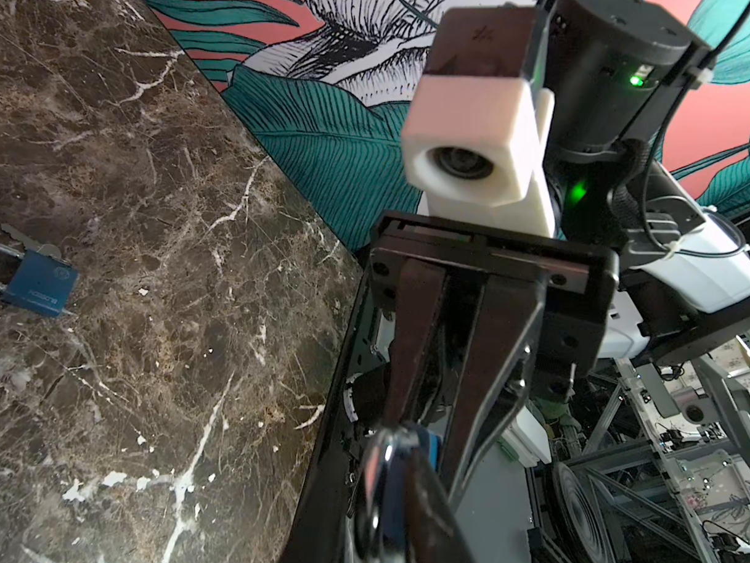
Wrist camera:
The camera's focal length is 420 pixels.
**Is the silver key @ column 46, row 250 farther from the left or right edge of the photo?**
right

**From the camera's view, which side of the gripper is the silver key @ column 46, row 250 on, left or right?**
left

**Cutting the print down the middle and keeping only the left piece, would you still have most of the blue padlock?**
yes

